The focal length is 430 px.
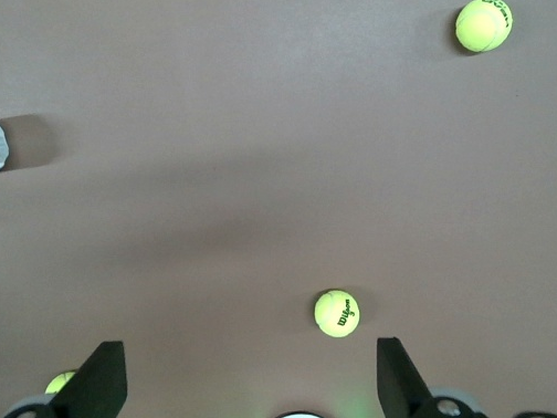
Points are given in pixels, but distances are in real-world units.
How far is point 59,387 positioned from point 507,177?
2.506 feet

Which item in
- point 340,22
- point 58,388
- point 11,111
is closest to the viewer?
point 340,22

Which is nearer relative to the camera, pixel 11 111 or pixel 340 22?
pixel 340 22

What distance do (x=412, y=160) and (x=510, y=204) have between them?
0.542ft

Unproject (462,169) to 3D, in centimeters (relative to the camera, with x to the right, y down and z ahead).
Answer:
(27.2, -5.8, 62.7)

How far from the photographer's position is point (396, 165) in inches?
24.70

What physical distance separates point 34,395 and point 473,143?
0.831 m

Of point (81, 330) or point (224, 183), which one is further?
point (81, 330)

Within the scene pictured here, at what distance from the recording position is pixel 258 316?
701 mm

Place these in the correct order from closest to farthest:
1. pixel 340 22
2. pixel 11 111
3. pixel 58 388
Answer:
1. pixel 340 22
2. pixel 11 111
3. pixel 58 388

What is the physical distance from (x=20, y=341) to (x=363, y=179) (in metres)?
0.624

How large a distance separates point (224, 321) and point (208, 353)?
6.7 cm

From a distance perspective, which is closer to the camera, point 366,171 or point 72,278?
point 366,171

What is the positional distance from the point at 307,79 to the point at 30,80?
0.398 meters

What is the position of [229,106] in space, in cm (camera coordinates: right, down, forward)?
(-7.0, -14.7, 60.9)

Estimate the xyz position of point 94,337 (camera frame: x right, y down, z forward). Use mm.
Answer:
(-305, 214, 717)

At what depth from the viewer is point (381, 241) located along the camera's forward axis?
66.1 centimetres

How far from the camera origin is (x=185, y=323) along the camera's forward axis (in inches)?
27.83

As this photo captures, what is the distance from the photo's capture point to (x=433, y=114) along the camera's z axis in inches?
23.87

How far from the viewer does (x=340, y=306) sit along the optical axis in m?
0.638

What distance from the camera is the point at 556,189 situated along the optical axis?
0.632 m

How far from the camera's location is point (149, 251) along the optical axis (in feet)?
2.209

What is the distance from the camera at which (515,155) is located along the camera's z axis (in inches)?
24.41
